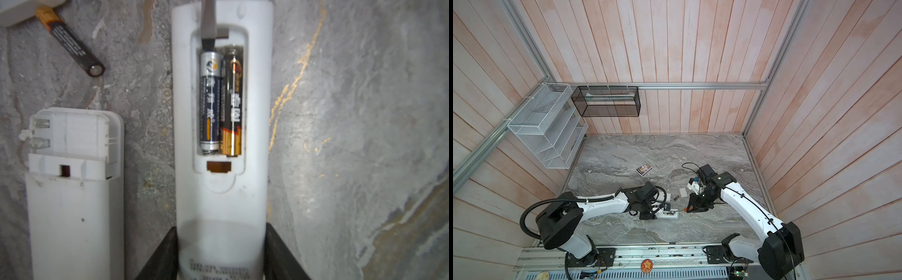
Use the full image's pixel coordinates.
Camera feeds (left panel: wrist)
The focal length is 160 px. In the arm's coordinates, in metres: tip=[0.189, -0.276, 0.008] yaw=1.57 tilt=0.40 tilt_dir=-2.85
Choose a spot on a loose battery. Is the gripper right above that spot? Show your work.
Loose battery: pixel (73, 44)
Going straight down, the gripper lands at: (218, 235)
Offset right in the image ≈ -0.081 m
Offset up in the image ≈ 0.104 m
Image right, in the arm's axes = (cos(yaw), sin(yaw)) = (cos(1.57), sin(1.57)) = (0.001, 1.000)
Image up, in the arm's axes = (-sin(yaw), cos(yaw)) = (-1.000, 0.001)
Move = offset right * image right + offset up * image up = -0.081 * (0.001, 1.000) + 0.104 * (-1.000, 0.001) = (-0.104, -0.081) m
Target = tip + move = (0.189, -0.276) + (-0.104, -0.081) = (0.085, -0.357) m
Length of the move = sqrt((-0.104)^2 + (-0.081)^2) = 0.132 m
Lined up (within 0.02 m)? 0.132 >= 0.02, so no
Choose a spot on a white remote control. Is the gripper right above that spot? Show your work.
White remote control: pixel (221, 194)
Going straight down, the gripper lands at: (218, 235)
Offset right in the image ≈ 0.004 m
Offset up in the image ≈ 0.029 m
Image right, in the arm's axes = (cos(yaw), sin(yaw)) = (cos(1.57), sin(1.57)) = (0.001, 1.000)
Image up, in the arm's axes = (-sin(yaw), cos(yaw)) = (-1.000, 0.001)
Move = offset right * image right + offset up * image up = 0.004 * (0.001, 1.000) + 0.029 * (-1.000, 0.001) = (-0.029, 0.004) m
Target = tip + move = (0.189, -0.276) + (-0.029, 0.004) = (0.160, -0.272) m
Length of the move = sqrt((-0.029)^2 + 0.004^2) = 0.029 m
Lined up (within 0.02 m)? 0.029 >= 0.02, so no
